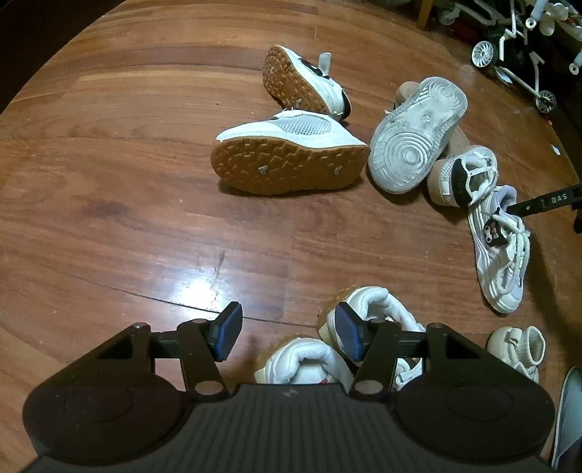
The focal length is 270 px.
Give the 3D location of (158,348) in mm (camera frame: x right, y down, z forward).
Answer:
(-45, 37, 82)

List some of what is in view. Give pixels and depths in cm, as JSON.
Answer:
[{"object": "wooden floor", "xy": [109, 218], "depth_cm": 24.9}, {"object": "grey-soled shoe", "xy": [418, 135], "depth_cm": 27.5}]

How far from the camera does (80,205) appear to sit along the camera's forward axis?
248 millimetres

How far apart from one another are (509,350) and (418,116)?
11.65 inches

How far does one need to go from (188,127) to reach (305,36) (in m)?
0.366

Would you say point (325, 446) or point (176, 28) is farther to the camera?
point (176, 28)

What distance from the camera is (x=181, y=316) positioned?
0.227 meters

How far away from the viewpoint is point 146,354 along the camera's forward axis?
68 mm

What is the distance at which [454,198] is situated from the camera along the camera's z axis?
287 millimetres

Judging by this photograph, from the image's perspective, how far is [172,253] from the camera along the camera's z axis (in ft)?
0.813

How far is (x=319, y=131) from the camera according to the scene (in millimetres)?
256

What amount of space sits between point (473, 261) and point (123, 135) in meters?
0.495

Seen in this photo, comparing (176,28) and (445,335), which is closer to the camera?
(445,335)

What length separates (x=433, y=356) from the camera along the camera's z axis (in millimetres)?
67

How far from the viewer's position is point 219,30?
431 mm

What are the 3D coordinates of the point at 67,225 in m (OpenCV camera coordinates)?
(-0.254, -0.019, 0.236)

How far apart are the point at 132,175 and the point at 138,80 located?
211 mm

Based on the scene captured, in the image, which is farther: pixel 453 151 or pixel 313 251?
pixel 453 151
